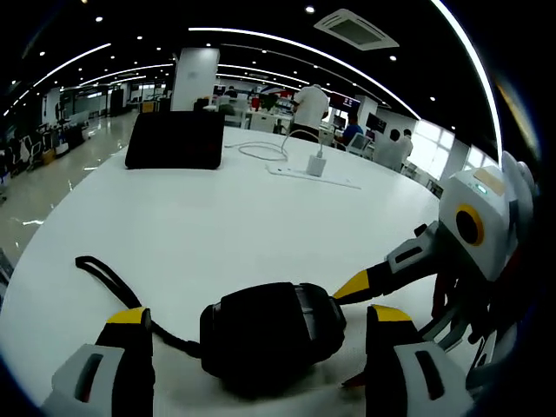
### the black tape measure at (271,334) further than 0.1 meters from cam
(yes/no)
No

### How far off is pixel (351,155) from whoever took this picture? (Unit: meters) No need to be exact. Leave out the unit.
1.0

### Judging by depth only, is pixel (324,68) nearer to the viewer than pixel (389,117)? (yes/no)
Yes

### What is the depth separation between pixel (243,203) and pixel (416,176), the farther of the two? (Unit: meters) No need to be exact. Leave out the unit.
3.6

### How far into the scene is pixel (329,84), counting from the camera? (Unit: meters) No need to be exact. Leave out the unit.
5.0

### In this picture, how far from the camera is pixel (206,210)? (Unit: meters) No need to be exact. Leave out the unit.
0.3

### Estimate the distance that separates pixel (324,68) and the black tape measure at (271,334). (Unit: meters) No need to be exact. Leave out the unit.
6.0

